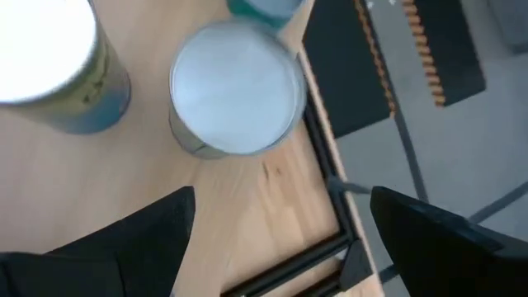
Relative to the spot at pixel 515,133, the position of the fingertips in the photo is lower.
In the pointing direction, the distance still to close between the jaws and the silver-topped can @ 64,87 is 16 mm.
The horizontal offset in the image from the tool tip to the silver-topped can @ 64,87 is 92 mm left.
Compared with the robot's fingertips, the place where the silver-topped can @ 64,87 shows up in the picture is higher.
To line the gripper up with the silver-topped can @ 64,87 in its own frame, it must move 42 mm up.
